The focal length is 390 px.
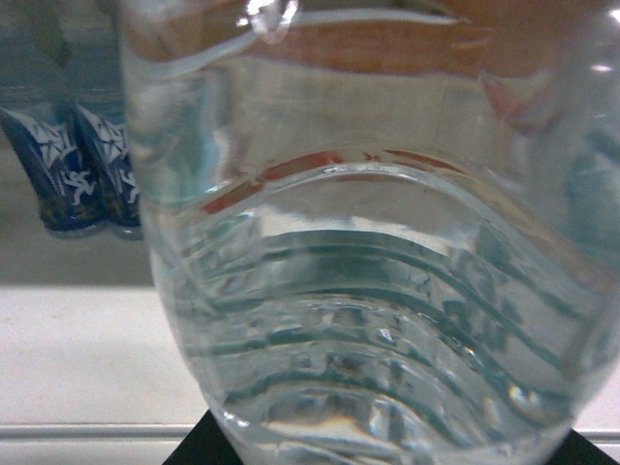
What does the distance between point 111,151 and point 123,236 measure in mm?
102

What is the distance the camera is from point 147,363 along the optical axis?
0.305 meters

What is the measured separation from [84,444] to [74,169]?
27.0 cm

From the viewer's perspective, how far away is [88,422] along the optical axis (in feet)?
0.875

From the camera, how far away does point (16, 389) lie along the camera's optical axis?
283mm

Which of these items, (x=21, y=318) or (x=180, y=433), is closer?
(x=180, y=433)

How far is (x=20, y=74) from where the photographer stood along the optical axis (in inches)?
13.44

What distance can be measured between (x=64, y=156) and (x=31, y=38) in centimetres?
10.5

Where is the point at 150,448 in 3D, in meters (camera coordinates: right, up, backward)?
(-0.113, -0.142, -0.263)

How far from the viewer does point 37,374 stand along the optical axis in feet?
0.965

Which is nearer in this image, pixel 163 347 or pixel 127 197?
pixel 163 347

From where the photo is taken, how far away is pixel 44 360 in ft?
0.997

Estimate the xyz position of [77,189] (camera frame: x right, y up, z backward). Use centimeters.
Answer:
(-25.3, 5.4, -40.8)

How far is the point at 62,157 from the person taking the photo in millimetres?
385

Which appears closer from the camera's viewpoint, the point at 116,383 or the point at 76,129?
the point at 116,383

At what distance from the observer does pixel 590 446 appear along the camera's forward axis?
2.88 inches

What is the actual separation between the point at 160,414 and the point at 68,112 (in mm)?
288

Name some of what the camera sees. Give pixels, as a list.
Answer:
- water (368, 292)
